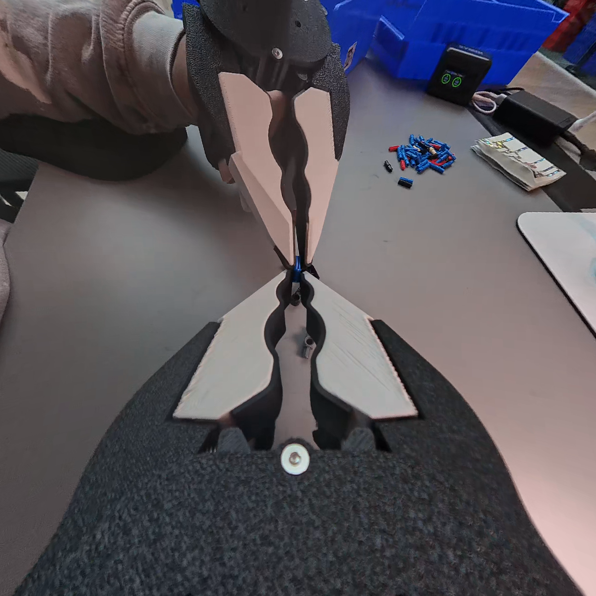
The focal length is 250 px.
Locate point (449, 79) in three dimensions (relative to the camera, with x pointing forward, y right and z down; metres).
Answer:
(0.408, 0.246, -0.356)

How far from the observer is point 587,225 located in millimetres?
301

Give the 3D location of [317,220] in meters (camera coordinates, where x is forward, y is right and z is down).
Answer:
(0.144, 0.011, -0.044)

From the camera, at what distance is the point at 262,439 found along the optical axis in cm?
15.3

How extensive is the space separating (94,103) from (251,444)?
1.007ft

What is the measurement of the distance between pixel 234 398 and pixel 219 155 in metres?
0.131

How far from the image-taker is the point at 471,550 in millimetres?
41

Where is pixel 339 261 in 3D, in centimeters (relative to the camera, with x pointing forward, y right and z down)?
(22.8, 3.8, -3.3)

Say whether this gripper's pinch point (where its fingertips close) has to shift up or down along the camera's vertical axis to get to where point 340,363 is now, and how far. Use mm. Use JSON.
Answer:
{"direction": "down", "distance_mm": 35}

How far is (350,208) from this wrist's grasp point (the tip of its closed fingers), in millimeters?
150

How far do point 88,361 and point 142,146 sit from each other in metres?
0.211

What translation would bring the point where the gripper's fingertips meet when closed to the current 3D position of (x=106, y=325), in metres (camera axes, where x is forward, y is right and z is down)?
(0.020, -0.132, 0.034)

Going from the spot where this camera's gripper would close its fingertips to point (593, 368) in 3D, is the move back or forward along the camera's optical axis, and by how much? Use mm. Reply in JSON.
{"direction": "forward", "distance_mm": 56}

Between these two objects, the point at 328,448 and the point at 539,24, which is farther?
the point at 539,24

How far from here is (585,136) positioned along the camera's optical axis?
2116 mm

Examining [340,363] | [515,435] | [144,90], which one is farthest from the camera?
[144,90]

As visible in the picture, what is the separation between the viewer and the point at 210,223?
0.230m

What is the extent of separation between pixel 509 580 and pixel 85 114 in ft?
1.230

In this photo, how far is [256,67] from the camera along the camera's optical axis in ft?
0.449

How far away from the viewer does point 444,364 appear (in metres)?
0.193

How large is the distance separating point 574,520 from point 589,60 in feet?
17.315

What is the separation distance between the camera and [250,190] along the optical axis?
13.1 cm

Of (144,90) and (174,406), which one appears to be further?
(144,90)

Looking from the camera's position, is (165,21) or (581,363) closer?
(165,21)

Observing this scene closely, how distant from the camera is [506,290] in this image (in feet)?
0.781

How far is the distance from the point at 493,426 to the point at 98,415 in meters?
0.256

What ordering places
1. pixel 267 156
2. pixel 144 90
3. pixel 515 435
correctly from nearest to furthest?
pixel 267 156 < pixel 515 435 < pixel 144 90
